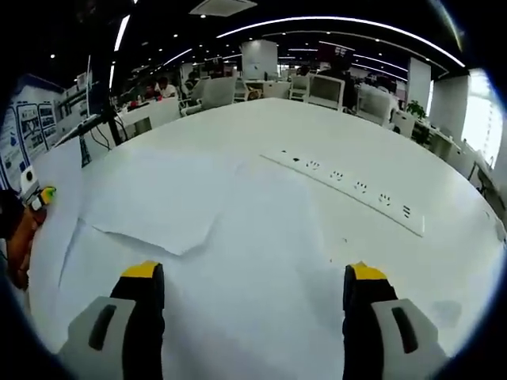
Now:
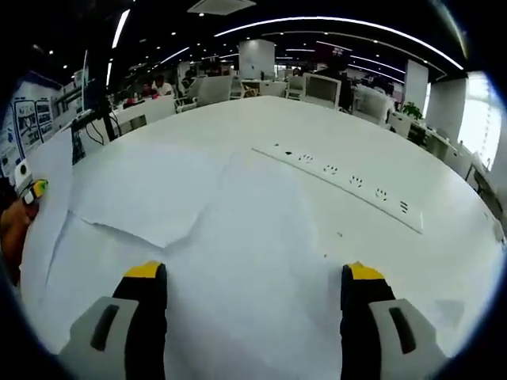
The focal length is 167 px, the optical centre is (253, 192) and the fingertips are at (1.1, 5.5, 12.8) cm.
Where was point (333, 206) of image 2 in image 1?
[339, 212]
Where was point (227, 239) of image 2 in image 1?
[239, 246]
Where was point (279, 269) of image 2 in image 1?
[287, 274]
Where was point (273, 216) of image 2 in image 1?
[282, 223]
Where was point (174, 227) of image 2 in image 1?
[188, 235]
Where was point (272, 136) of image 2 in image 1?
[278, 141]
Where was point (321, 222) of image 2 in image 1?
[327, 229]
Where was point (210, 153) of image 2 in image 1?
[218, 160]
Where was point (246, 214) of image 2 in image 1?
[256, 222]
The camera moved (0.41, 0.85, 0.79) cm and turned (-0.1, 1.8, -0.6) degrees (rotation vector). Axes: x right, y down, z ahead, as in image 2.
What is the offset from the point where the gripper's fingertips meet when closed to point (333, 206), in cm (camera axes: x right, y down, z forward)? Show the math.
In image 1: (339, 212)
Lens distortion: small
Without the rotation = (339, 212) rotated by (0.1, -1.8, 0.6) degrees = (332, 212)
Shift in y = 212 - 206 = 6 px, too small to triangulate
Estimated depth ≈ 16.7 cm
Right of the camera ≈ 8.7 cm
Down from the camera ≈ 1.5 cm
From the fingertips = (right, down, depth) - fingertips = (8.7, 1.5, 16.7) - (1.1, 5.5, 12.8) = (7.6, -4.0, 3.9) cm
Is that point where the fingertips would close? no
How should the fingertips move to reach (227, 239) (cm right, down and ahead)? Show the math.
In image 1: (239, 246)
Lens distortion: small
Without the rotation = (239, 246) rotated by (0.1, -1.8, 0.6) degrees = (233, 246)
Shift in y = 246 - 239 = 7 px, too small to triangulate
Estimated depth ≈ 13.7 cm
Right of the camera ≈ -2.2 cm
Down from the camera ≈ 4.0 cm
From the fingertips = (right, down, depth) - fingertips = (-2.2, 4.0, 13.7) - (1.1, 5.5, 12.8) = (-3.3, -1.5, 0.9) cm
Is that point where the fingertips would close? maybe
